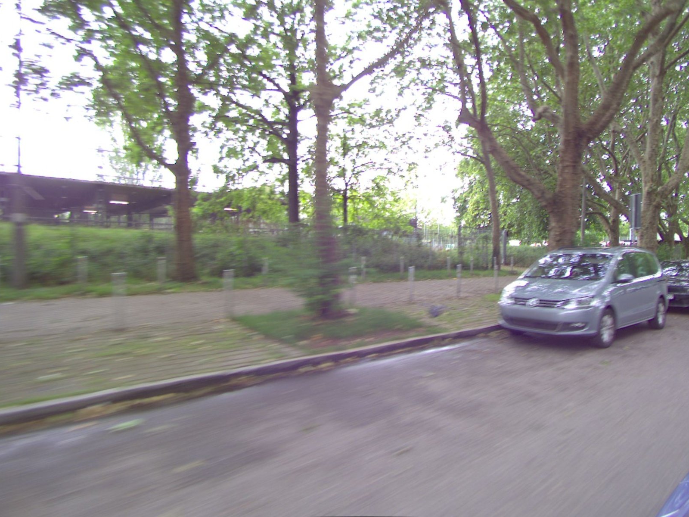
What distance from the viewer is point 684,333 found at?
312 inches

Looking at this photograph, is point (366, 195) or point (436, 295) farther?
point (366, 195)

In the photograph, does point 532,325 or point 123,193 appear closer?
point 532,325

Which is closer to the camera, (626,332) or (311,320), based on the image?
(311,320)

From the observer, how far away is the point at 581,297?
687cm

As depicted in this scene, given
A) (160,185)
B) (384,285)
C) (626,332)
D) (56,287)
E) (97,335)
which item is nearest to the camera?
(97,335)

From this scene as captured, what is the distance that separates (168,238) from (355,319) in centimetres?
859

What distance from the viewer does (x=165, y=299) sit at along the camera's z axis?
10.2 m

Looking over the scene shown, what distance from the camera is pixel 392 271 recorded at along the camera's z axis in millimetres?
17608

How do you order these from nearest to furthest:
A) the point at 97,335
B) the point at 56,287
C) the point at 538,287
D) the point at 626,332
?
the point at 97,335
the point at 538,287
the point at 626,332
the point at 56,287

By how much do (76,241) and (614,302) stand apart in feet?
51.0

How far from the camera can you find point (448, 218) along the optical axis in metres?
59.0

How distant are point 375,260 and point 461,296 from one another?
23.8 ft

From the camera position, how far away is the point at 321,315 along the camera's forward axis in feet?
25.7

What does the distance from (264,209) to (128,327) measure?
2246 centimetres

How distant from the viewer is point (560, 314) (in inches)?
267

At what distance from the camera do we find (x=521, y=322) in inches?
290

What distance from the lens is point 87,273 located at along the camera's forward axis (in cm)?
1264

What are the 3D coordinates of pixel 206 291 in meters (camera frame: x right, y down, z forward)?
(-3.71, 0.87, 11.70)

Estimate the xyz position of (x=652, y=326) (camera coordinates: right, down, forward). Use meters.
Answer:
(6.48, 1.38, 8.68)

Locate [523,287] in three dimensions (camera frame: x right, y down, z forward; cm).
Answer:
(324, 50, 756)

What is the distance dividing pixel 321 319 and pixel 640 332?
6.14 meters

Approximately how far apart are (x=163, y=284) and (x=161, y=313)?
3.96 m
